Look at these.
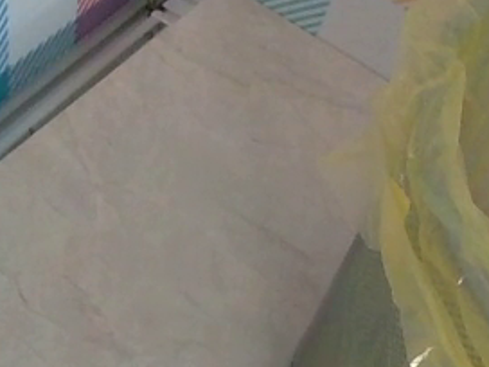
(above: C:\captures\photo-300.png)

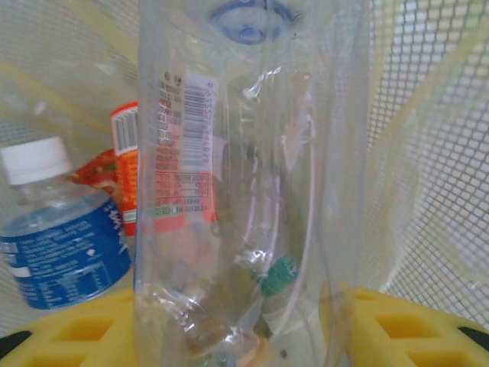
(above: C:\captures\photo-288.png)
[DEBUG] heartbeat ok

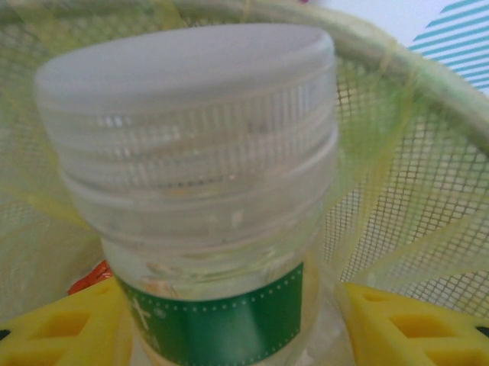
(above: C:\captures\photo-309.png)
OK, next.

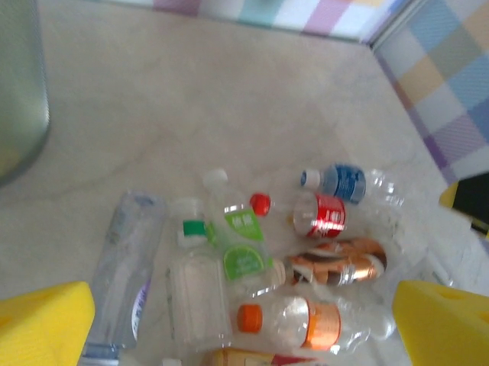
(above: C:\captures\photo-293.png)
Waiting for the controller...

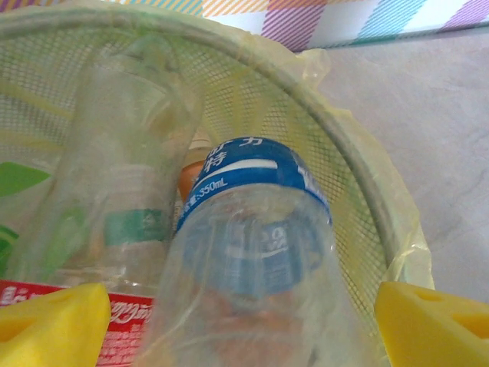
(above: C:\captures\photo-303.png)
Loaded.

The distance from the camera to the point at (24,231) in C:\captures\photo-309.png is 150 mm.
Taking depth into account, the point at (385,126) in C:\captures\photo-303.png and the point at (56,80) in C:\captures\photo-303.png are 452 mm apart.
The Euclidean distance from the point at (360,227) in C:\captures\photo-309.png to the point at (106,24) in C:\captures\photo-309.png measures 148 mm.
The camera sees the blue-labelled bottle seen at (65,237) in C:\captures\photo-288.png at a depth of 156 mm.
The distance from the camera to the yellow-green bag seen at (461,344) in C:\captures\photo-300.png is 211 mm.
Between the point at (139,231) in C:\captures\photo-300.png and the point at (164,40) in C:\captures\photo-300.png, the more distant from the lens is the point at (164,40) in C:\captures\photo-300.png.
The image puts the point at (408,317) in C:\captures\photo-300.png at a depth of 228 mm.
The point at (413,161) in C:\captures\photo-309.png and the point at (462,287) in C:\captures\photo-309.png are 60 mm apart.
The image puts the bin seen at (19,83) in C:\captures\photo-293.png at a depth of 249 mm.
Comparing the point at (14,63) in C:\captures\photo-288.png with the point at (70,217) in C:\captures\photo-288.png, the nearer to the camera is the point at (14,63) in C:\captures\photo-288.png.
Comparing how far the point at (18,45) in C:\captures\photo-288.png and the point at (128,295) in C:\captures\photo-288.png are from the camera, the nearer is the point at (128,295) in C:\captures\photo-288.png.
